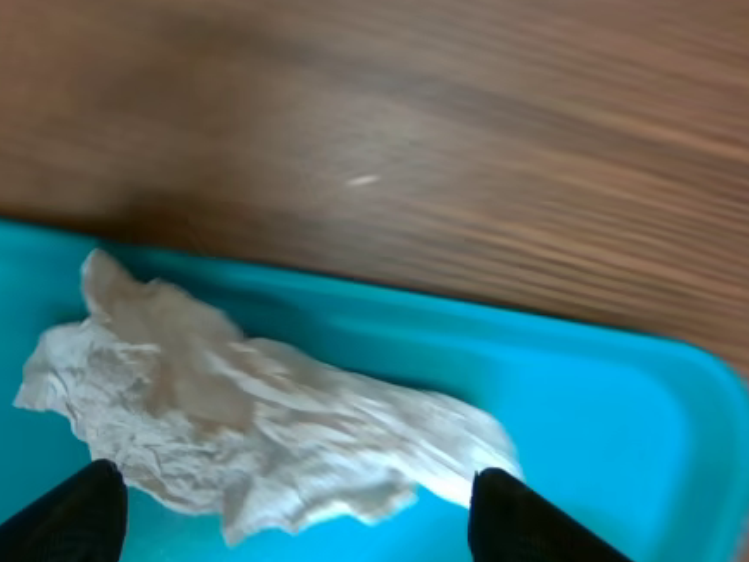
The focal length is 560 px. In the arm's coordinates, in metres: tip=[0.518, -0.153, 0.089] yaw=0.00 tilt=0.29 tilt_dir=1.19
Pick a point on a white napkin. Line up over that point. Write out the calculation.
White napkin: at (258, 437)
Going straight down, the gripper lands at: (271, 366)
Offset right in the image ≈ -0.004 m
Offset up in the image ≈ -0.019 m
Image right, in the arm's axes = (cos(yaw), sin(yaw)) = (cos(0.00), sin(0.00)) = (1.000, 0.000)
Image up, in the arm's axes = (-sin(yaw), cos(yaw)) = (0.000, 1.000)
Move = offset right × image right + offset up × image up = -0.004 × (1.000, 0.000) + (-0.019) × (0.000, 1.000) = (-0.004, -0.019) m
Target = tip + move = (0.518, -0.153) + (-0.004, -0.019) = (0.514, -0.172) m
Distance to move = √((-0.004)² + (-0.019)²) = 0.019 m
Lined up to begin with (within 0.02 m)? 0.019 < 0.02, so yes
